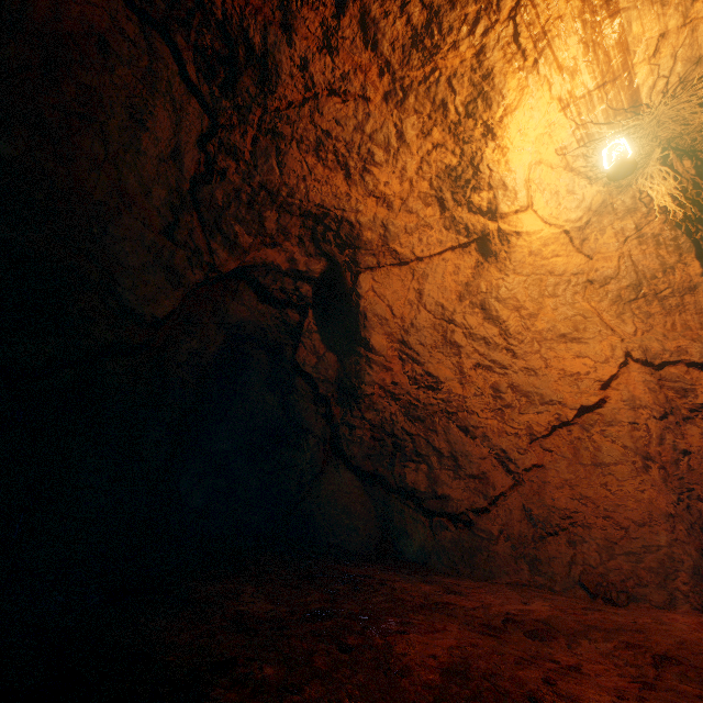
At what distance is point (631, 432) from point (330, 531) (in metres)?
3.77

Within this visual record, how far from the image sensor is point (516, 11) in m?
3.04

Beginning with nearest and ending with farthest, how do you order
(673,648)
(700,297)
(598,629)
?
(673,648) → (598,629) → (700,297)

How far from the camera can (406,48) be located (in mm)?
3311

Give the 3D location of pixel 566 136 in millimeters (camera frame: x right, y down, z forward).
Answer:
(2539, -2539, 4156)

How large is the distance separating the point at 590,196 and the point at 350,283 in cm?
334

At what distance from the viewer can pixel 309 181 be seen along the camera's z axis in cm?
410

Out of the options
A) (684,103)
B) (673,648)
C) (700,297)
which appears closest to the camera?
(673,648)

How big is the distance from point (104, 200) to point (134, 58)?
4.10 ft

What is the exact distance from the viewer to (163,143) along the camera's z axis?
351cm

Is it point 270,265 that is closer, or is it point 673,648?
point 673,648

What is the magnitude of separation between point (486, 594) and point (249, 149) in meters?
4.93

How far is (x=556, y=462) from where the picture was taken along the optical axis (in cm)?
416

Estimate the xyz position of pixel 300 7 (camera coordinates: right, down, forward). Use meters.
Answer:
(-0.44, -2.96, 3.02)

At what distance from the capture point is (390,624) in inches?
82.0

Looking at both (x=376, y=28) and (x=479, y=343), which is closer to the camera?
(x=376, y=28)

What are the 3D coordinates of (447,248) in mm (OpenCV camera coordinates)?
(1384, -1479, 5062)

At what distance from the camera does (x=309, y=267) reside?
498 centimetres

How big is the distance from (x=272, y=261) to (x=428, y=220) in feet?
7.25

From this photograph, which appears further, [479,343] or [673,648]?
[479,343]

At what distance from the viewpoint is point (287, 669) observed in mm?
1540

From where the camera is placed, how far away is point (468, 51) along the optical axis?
328 centimetres

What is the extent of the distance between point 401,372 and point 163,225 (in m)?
3.57
